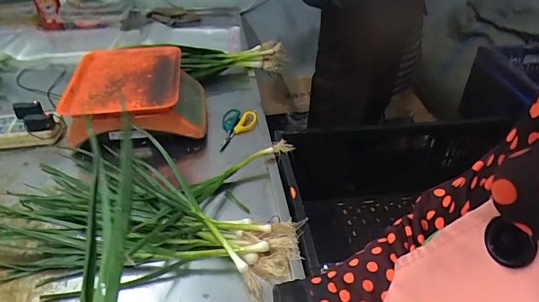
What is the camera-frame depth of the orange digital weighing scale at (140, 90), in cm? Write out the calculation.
Opposite edges: (55, 108), (206, 98)
Real size across the line of sight ≈ 34.8 cm
Size in the image = √((206 - 55)² + (108 - 98)²) = 151 px
Focal length ≈ 400 px
Distance from the camera = focal length · real size / size in the image = 400 · 34.8 / 151 = 92.2 cm
